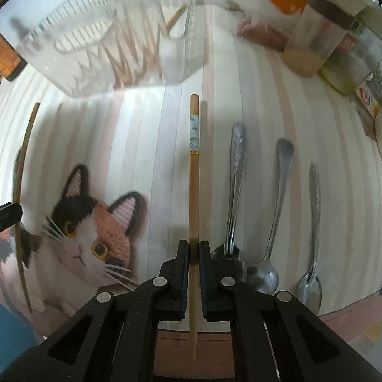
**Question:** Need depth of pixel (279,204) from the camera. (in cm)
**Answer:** 14.6 centimeters

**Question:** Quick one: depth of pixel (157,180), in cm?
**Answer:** 15.1 centimeters

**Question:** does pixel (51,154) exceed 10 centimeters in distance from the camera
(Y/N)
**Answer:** Y

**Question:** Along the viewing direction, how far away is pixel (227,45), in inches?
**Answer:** 7.0 inches

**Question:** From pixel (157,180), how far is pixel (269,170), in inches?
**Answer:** 3.9 inches

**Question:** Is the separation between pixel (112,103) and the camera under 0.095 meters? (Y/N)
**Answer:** N

